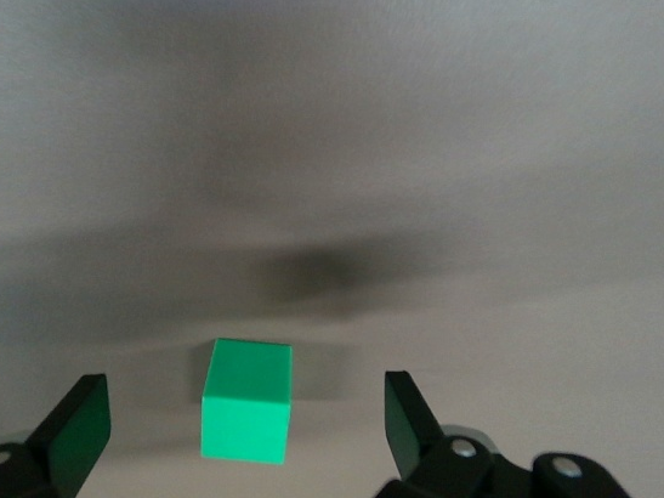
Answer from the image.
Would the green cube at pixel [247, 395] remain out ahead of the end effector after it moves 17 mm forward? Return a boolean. true
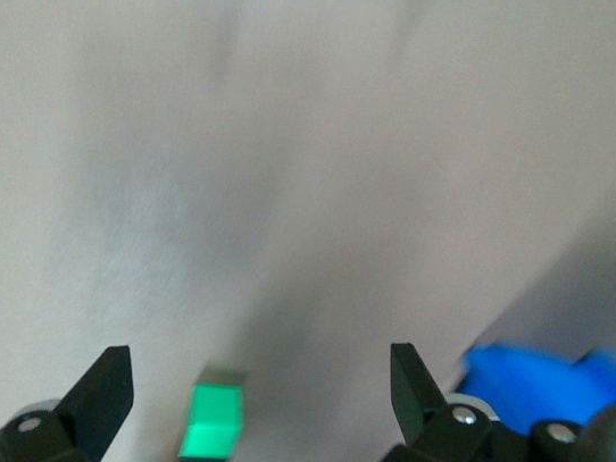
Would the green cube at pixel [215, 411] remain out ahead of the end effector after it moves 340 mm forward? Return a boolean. false
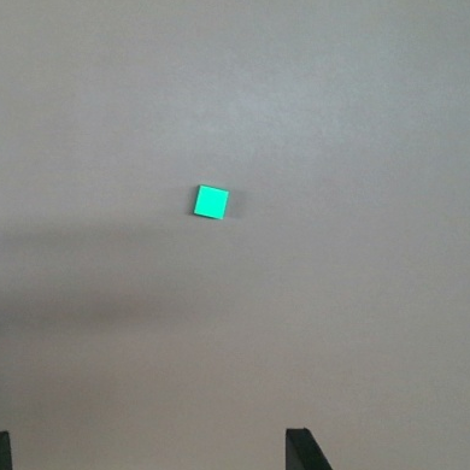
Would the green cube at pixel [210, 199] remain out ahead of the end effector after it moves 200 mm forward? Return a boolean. true
